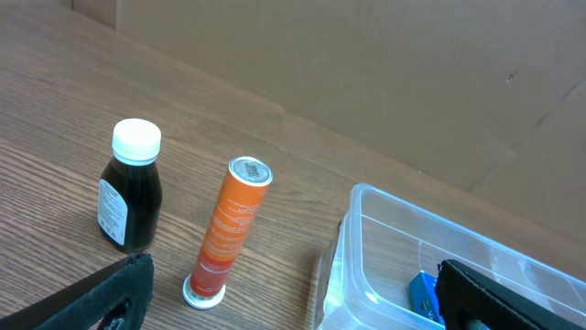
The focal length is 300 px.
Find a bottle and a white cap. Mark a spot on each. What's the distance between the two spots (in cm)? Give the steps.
Bottle: pixel (131, 193), depth ≈ 21.5 cm
White cap: pixel (137, 133), depth ≈ 20.5 cm
Gap across the image ≈ 4.4 cm
Depth gap = 21.5 - 20.5 = 1.0 cm
Straight-line distance = √(gap across the image² + depth gap²) = √(4.4² + 1.0²) = 4.5 cm
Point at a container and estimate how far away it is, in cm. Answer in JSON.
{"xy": [394, 241], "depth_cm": 29.9}
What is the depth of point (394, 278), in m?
0.352
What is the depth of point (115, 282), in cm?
7.6
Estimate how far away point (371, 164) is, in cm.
56.7
